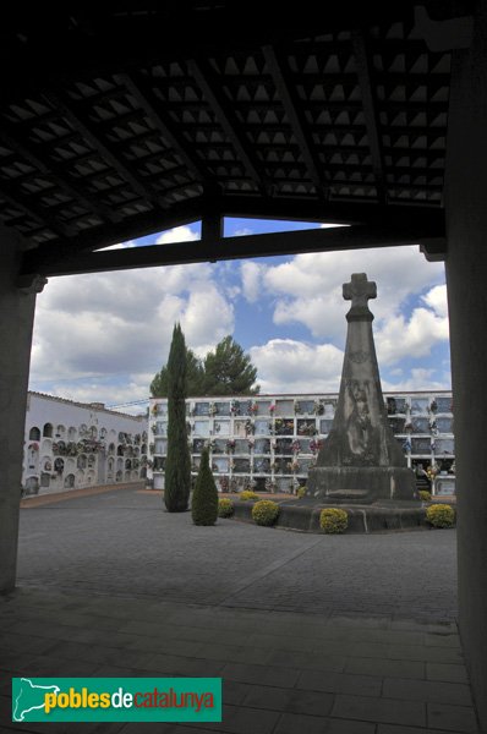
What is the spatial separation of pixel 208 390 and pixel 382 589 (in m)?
35.1

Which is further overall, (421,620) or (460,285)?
(421,620)

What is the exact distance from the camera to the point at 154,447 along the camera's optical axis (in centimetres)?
2597

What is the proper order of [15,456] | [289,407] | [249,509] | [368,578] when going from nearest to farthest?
1. [15,456]
2. [368,578]
3. [249,509]
4. [289,407]

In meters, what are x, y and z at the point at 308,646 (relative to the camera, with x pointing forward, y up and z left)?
(4.07, -2.09, -0.49)

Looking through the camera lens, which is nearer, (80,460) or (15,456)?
(15,456)

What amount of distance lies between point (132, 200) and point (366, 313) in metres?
11.3

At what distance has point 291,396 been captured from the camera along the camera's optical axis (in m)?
24.2

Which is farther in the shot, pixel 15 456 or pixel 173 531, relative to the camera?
pixel 173 531

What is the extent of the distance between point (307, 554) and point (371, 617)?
4.18 m

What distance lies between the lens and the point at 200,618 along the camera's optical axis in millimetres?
4805

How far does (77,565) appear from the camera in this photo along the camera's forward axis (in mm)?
7508

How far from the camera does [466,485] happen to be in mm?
3453

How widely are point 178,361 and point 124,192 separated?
561 inches

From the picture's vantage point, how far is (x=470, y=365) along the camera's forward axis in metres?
2.99

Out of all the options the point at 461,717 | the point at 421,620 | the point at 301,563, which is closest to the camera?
the point at 461,717

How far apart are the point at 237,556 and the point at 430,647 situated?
500cm

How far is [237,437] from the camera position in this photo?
24.6 m

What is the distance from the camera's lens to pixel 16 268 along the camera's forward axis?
5750 millimetres

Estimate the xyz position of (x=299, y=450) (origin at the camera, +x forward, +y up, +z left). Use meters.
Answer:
(23.38, -3.60, -2.39)

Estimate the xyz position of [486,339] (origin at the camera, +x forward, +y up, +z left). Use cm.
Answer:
(240, 12, -107)

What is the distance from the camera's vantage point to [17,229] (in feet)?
18.7

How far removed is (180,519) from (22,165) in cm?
1202
